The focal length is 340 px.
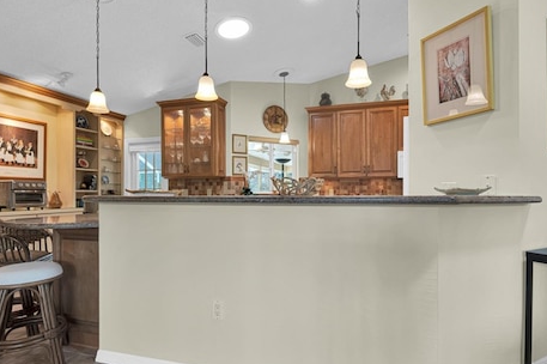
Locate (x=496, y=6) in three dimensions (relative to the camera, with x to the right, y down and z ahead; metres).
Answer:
(1.30, -1.02, 2.02)

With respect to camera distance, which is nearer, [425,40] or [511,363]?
[511,363]

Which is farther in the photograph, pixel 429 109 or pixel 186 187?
pixel 186 187

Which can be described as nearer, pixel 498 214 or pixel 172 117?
pixel 498 214

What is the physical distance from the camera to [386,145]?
5127 mm

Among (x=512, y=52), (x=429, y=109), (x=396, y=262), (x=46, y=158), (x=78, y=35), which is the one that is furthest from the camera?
(x=46, y=158)

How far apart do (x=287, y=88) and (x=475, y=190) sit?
450 cm

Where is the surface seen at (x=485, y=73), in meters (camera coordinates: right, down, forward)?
(1.25, -0.63, 2.01)

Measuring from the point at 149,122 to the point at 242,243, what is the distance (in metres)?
4.46

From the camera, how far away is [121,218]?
2.21 metres

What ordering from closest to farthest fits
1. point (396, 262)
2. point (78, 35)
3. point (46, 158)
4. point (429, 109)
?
point (396, 262) → point (429, 109) → point (78, 35) → point (46, 158)

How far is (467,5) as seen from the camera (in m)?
2.16

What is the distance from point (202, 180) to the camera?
211 inches

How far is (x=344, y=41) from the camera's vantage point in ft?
15.2

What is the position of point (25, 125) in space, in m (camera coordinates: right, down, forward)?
(-3.18, -0.72, 4.55)

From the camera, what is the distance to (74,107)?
15.9ft

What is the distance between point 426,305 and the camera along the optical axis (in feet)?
5.17

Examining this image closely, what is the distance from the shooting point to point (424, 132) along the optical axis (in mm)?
2408

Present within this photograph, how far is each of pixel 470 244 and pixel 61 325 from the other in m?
2.49

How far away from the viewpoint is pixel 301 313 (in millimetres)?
1784

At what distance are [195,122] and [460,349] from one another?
450 cm

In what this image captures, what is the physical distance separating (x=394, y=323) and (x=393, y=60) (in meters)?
4.84

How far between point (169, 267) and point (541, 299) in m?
2.24
